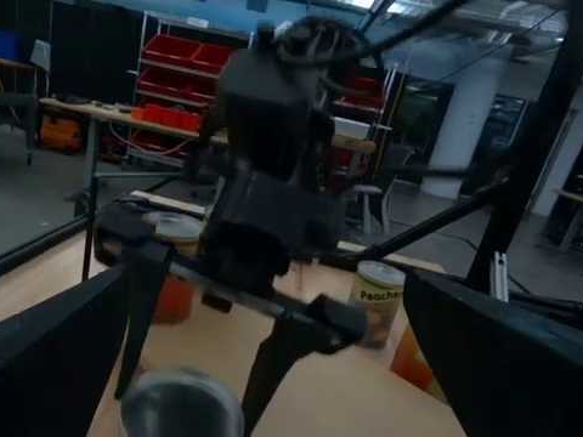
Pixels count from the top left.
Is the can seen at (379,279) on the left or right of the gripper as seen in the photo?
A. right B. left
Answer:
A
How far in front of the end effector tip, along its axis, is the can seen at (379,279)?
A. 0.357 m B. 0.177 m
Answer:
A
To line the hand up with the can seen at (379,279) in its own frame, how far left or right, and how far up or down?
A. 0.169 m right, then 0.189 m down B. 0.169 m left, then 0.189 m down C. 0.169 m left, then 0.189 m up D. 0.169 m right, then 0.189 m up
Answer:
A
